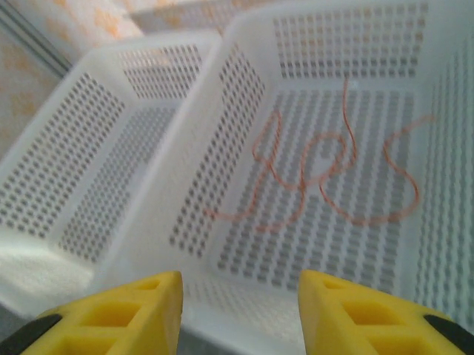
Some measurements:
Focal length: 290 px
> Say whether the white basket at pixel (72, 170) is left of the gripper.
Yes
> If the gripper moves 15 centimeters in the direction it points, is it still short of the white basket at pixel (72, 170), or not?
Yes
